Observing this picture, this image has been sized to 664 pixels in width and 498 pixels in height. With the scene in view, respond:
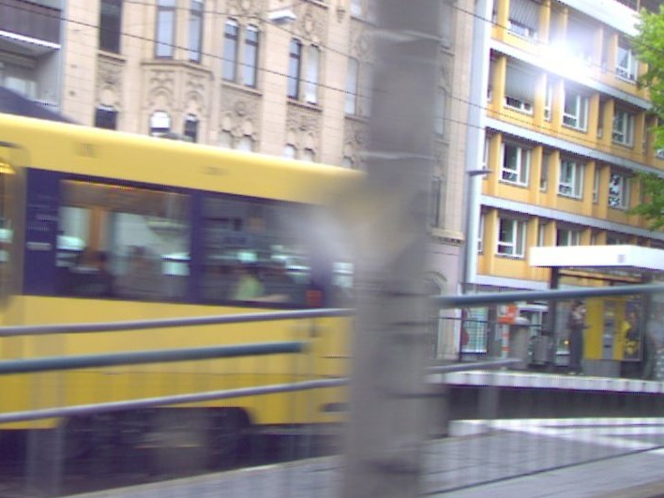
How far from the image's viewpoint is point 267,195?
35.0 ft

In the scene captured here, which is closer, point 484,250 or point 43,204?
point 43,204

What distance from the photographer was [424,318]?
3.42 m

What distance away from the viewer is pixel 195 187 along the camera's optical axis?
1004 centimetres

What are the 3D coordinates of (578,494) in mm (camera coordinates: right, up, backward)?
(1236, -1216, -4962)

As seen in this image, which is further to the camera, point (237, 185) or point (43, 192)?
point (237, 185)

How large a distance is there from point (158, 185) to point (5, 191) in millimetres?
2097

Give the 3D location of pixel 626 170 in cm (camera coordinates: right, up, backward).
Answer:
(1579, 402, -5482)

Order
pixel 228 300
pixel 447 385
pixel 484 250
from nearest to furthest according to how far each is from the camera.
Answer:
1. pixel 447 385
2. pixel 228 300
3. pixel 484 250

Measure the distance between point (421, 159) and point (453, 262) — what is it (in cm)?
37

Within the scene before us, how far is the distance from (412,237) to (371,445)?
2.38 feet

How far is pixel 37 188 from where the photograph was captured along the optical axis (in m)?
8.83

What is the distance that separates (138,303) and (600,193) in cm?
4533

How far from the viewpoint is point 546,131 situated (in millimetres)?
47454

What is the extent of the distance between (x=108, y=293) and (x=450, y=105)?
21.5ft

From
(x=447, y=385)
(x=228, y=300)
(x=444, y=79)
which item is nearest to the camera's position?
(x=444, y=79)

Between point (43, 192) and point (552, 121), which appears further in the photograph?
point (552, 121)

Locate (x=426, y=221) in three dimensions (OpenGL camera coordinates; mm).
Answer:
(320, 91, -3426)

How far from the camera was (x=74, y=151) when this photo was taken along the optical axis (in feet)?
29.9

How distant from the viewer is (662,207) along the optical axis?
48165 millimetres

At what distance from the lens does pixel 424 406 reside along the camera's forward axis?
11.3ft

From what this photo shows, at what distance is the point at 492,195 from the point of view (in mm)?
43740

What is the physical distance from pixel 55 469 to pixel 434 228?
7174 millimetres
